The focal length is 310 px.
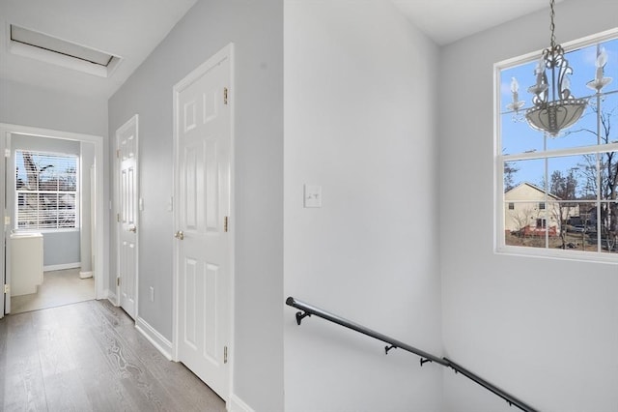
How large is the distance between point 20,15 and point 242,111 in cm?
222

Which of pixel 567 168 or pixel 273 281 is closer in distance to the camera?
pixel 273 281

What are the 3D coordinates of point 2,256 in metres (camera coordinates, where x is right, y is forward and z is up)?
(-3.59, 3.62, -0.59)

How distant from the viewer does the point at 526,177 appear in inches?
97.2

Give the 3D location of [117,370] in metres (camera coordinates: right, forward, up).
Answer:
(-1.49, 2.41, -1.28)

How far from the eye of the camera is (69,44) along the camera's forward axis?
3070 millimetres

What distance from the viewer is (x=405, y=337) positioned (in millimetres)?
2393

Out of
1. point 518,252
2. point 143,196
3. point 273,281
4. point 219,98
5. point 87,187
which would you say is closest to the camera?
point 273,281

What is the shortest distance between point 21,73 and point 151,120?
184 cm

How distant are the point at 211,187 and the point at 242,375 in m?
1.22

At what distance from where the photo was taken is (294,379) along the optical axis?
1572 mm

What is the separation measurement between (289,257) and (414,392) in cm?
175

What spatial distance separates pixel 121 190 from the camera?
388 centimetres

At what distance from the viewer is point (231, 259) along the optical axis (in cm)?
191

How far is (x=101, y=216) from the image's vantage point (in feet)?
14.2

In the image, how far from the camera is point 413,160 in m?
2.50

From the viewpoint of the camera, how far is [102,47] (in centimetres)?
297

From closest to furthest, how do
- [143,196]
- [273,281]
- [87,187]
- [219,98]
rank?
1. [273,281]
2. [219,98]
3. [143,196]
4. [87,187]

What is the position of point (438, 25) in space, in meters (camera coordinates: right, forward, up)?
(1.06, 2.52, 1.47)

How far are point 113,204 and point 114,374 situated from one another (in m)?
2.54

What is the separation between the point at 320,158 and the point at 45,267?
680 cm

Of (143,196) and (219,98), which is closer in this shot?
(219,98)

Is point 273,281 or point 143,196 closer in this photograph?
point 273,281
